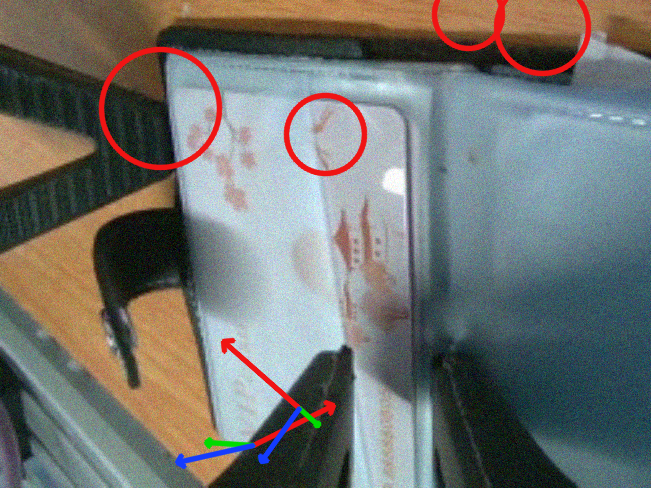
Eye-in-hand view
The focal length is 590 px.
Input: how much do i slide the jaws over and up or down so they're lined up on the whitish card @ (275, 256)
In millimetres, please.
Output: That's 22 mm to the left and 12 mm up.
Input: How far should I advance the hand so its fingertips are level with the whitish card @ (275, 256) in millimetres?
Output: Approximately 20 mm.
